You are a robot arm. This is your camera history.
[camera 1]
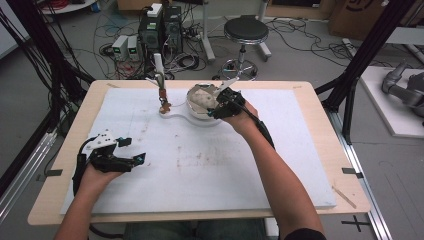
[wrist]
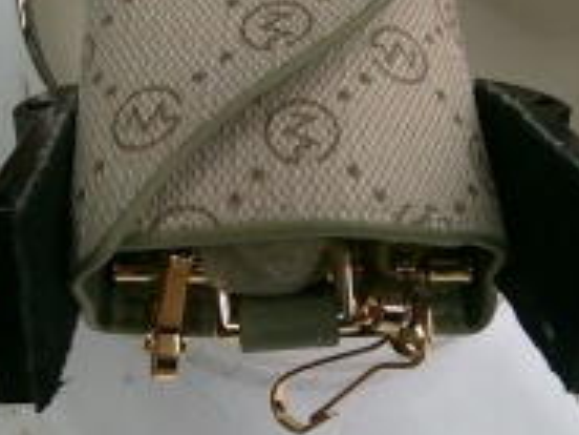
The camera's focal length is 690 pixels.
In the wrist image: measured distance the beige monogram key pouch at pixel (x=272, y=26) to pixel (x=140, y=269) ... 0.04 m
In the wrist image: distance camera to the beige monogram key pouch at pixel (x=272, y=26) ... 0.09 m
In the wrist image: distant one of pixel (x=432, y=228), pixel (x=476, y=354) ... Pixel (x=476, y=354)
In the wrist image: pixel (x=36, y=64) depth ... 0.13 m
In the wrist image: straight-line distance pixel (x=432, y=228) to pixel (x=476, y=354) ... 0.13 m
